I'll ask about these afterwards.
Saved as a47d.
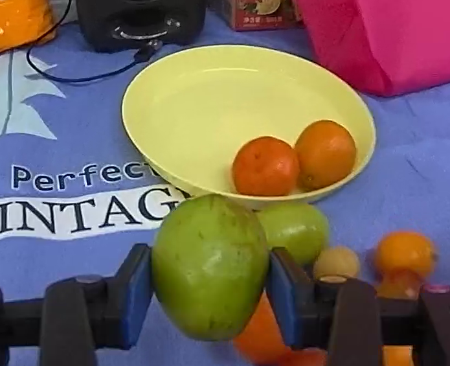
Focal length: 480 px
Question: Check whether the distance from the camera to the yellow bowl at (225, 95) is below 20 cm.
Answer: No.

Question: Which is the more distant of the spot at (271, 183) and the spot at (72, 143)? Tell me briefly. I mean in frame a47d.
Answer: The spot at (72, 143) is the more distant one.

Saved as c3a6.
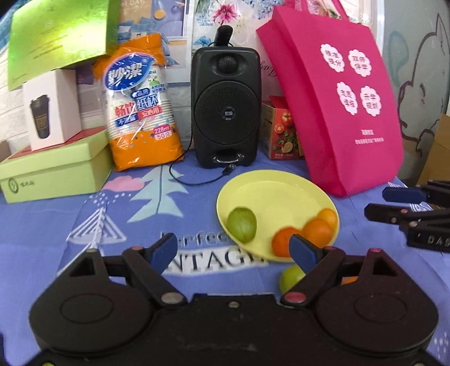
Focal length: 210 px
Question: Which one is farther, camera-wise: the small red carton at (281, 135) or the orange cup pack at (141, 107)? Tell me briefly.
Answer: the small red carton

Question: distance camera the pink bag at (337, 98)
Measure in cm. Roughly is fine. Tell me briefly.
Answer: It's 34 cm away.

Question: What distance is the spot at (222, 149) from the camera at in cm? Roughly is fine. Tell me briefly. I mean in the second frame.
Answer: Maybe 39 cm.

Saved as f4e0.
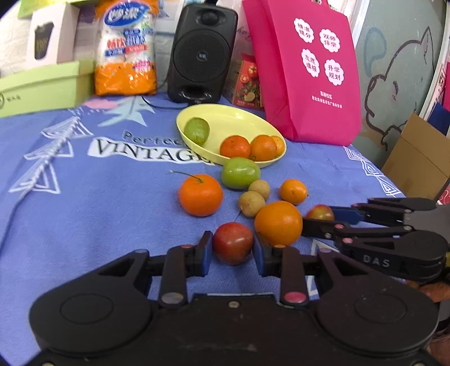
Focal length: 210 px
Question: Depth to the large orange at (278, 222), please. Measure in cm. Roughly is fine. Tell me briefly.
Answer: It's about 17 cm away.

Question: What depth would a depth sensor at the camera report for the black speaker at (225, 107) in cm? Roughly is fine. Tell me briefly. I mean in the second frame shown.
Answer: The depth is 35 cm.

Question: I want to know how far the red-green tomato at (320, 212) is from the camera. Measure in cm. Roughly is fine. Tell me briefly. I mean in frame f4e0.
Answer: Somewhere near 20 cm.

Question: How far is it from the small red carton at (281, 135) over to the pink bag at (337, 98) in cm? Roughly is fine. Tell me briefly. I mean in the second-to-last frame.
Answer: Approximately 14 cm.

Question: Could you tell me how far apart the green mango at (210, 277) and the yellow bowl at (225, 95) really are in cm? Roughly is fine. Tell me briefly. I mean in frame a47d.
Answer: About 27 cm.

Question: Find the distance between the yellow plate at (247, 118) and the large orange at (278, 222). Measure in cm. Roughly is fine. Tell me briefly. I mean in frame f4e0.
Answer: Around 28 cm.

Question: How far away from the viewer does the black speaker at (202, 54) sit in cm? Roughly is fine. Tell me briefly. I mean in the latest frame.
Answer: I'd say 36 cm.

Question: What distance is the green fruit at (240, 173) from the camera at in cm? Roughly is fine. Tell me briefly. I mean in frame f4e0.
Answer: The green fruit at (240, 173) sits about 23 cm away.

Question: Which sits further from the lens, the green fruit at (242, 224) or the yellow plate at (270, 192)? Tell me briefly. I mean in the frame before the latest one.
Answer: That's the yellow plate.

